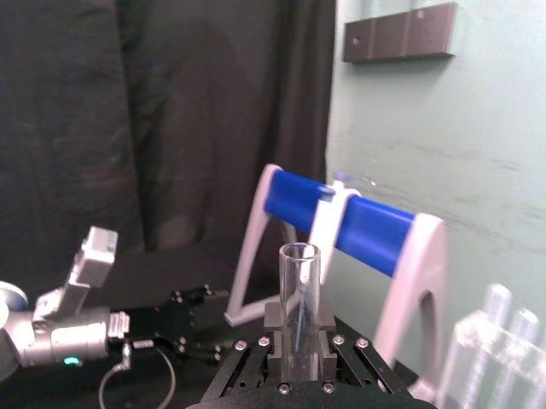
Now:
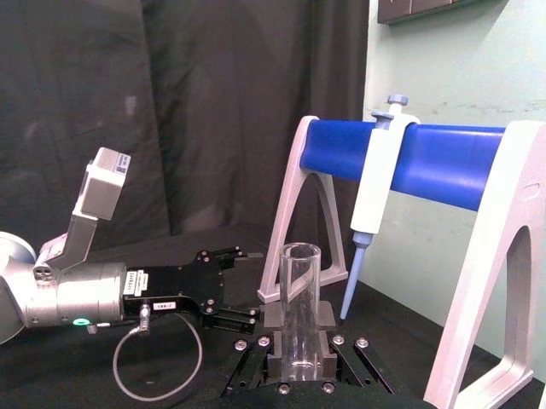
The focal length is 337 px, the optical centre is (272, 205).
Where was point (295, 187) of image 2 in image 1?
[259, 227]
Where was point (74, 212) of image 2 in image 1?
[70, 282]
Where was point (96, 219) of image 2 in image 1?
[89, 286]
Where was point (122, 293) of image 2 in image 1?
[107, 335]
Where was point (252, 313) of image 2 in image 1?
[217, 349]
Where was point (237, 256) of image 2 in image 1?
[206, 295]
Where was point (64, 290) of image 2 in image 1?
[57, 335]
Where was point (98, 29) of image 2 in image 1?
[78, 65]
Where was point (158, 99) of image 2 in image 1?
[135, 128]
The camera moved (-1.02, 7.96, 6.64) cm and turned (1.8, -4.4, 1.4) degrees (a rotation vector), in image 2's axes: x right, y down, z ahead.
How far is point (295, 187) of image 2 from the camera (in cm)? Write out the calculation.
In image 1: (259, 227)
Lens distortion: small
Corrected for the turn = (259, 227) rotated by (-1.8, 4.4, -1.4) degrees = (286, 238)
Parallax in y = 238 - 187 = 51 px
Pixels from centre = 238 - 205 = 33 px
Depth = (focal length × move down - pixels from centre × move ahead) / parallax = (337 × 7.96 - 33 × 6.64) / 51 = (2682.52 - 219.12) / 51 = 2463.4 / 51 = 48.3 cm
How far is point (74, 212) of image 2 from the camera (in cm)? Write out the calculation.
In image 1: (70, 282)
Lens distortion: small
Corrected for the turn = (70, 282) rotated by (-1.8, 4.4, -1.4) degrees = (104, 294)
Parallax in y = 294 - 212 = 82 px
Pixels from centre = 294 - 205 = 89 px
Depth = (focal length × move down - pixels from centre × move ahead) / parallax = (337 × 7.96 - 89 × 6.64) / 82 = (2682.52 - 590.96) / 82 = 2091.56 / 82 = 25.5 cm
